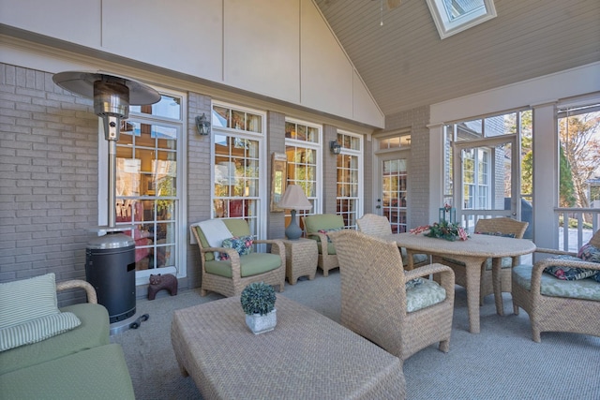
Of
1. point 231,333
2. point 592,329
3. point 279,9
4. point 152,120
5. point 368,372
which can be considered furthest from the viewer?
point 279,9

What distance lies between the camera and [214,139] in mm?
4172

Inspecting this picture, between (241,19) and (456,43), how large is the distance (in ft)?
10.8

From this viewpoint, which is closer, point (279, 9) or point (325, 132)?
point (279, 9)

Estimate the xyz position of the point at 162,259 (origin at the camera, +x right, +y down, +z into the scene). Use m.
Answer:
(-1.83, 0.79, 3.78)

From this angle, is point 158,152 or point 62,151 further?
point 158,152

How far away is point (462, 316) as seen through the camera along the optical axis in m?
2.85

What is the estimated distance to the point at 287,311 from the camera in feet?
6.24

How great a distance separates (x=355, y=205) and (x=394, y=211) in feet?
2.73

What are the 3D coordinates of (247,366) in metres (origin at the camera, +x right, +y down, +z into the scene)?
(-0.24, 0.76, 1.29)

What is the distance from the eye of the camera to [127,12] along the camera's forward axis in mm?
3115

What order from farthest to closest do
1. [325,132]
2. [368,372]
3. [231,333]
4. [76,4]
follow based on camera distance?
[325,132]
[76,4]
[231,333]
[368,372]

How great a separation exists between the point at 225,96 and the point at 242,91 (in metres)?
0.27

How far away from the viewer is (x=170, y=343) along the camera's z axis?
237 cm

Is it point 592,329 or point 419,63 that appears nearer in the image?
point 592,329

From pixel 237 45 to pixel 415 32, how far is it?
9.42 feet

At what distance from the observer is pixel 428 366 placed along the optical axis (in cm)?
201

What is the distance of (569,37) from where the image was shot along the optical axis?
3.75 metres

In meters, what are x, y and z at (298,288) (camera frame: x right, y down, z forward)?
(-0.02, 1.19, 3.80)

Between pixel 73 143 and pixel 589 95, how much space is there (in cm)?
648

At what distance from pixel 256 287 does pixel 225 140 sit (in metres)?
3.14

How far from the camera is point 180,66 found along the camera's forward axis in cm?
348

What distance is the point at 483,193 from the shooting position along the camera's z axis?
502 centimetres
